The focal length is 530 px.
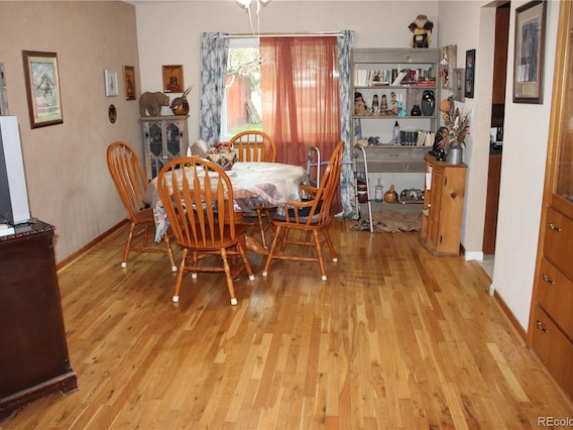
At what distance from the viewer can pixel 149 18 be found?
5979mm

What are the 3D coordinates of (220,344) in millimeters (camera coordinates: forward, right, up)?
(3076, -385, -755)

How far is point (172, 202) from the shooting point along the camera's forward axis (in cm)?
376

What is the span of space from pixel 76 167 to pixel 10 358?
2.60 m

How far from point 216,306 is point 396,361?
132 centimetres

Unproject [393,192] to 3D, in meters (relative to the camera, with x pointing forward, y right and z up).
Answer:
(5.87, 1.19, 0.25)

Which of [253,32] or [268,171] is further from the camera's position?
[253,32]

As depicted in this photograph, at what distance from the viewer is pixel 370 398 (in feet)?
8.32

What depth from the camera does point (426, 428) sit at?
2.31 m

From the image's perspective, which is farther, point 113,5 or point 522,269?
point 113,5

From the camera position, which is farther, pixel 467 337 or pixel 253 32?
pixel 253 32

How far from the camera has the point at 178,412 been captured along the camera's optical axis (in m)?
2.45

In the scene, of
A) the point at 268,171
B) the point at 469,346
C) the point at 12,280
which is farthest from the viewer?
the point at 268,171

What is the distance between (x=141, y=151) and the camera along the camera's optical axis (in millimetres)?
6211

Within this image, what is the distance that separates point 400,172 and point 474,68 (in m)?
1.67

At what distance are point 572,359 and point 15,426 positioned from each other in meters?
2.52

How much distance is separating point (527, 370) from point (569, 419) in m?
0.41

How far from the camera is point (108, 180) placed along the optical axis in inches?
211

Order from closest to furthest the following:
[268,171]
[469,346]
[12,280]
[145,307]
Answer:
1. [12,280]
2. [469,346]
3. [145,307]
4. [268,171]

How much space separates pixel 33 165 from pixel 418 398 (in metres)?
3.17

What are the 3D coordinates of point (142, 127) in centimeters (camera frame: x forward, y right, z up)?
(611, -167, 101)

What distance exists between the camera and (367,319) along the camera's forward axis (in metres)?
3.38

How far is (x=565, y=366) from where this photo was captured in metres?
2.48
